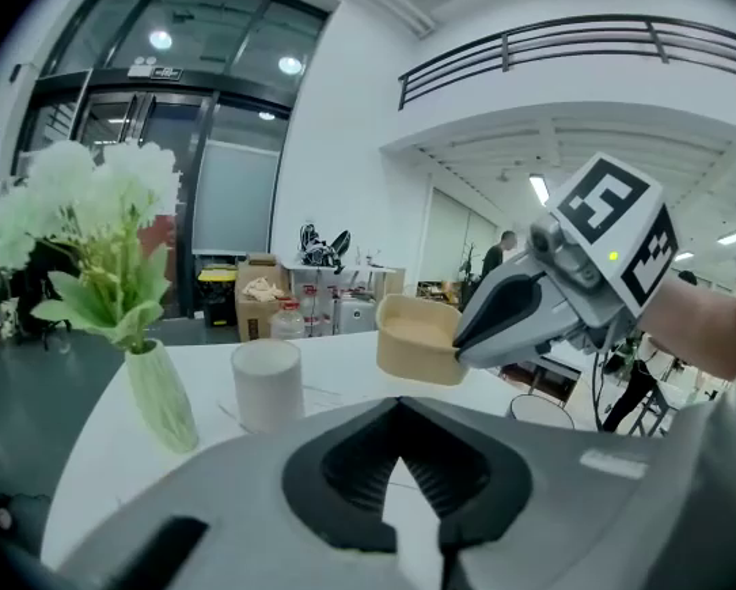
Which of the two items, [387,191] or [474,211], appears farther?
[474,211]

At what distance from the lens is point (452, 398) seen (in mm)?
313

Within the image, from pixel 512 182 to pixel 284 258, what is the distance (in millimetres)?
3877

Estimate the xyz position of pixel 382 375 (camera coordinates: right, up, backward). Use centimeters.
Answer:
(2.5, -15.3, -37.0)

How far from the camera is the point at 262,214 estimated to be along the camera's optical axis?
7.641 feet

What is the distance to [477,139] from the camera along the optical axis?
6.809 ft

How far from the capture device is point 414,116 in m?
2.044

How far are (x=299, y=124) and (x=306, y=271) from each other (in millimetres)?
1760

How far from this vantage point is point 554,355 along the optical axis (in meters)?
1.102

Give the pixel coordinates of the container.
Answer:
(414, 339)

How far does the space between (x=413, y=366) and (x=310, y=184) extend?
2.594 m

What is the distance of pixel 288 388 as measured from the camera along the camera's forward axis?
218mm

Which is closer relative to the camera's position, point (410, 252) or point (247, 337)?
point (247, 337)

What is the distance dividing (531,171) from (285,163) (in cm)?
343.4

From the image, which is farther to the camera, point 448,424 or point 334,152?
point 334,152

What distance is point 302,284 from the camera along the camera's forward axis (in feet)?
6.750

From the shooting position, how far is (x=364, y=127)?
234.0 centimetres

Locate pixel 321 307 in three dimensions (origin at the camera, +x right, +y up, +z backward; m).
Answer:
(-0.471, -0.128, -2.051)
